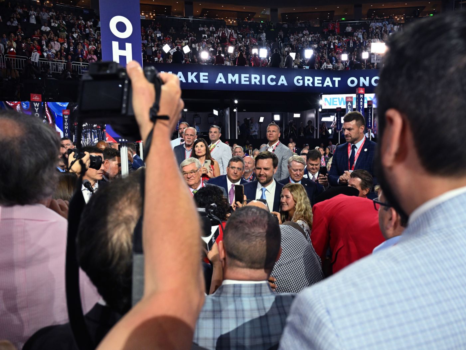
Operator: distance from camera to the red lanyard at (355, 154)?
Robot: 420 cm.
